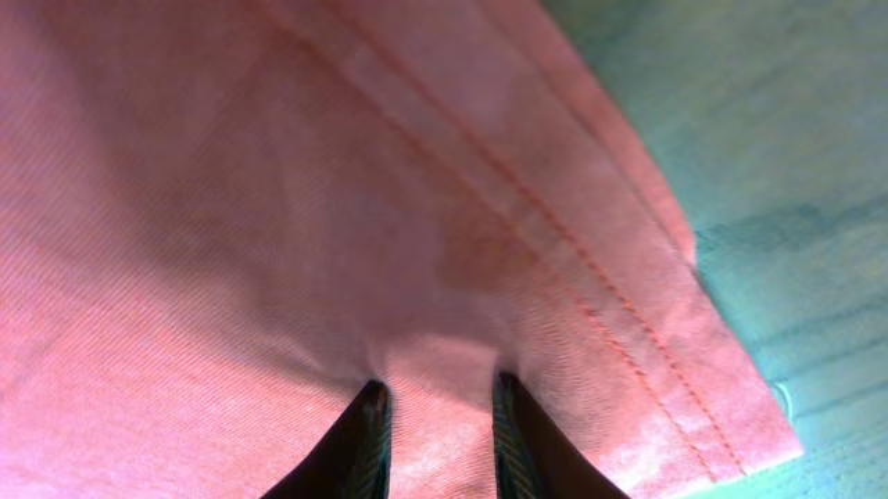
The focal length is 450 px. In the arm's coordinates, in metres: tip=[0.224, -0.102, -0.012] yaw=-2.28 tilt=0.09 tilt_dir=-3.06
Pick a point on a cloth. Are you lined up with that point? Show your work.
Cloth: at (335, 191)
Going straight down, the gripper lands at: (438, 406)
Gap right in the picture ≈ -0.016 m
Gap up in the picture ≈ 0.049 m
Picture right, in the arm's axes = (cos(yaw), sin(yaw)) = (cos(-2.28), sin(-2.28)) = (-0.651, -0.759)
Picture up, in the arm's axes = (-sin(yaw), cos(yaw)) = (0.759, -0.651)
Move = gap right × picture right + gap up × picture up = -0.016 × (-0.651, -0.759) + 0.049 × (0.759, -0.651) = (0.048, -0.020) m
New position = tip + move = (0.224, -0.102) + (0.048, -0.020) = (0.272, -0.122) m
Distance to move = √(0.048² + (-0.020)²) = 0.052 m
Lined up (within 0.02 m)? 0.052 ≥ 0.02, so no
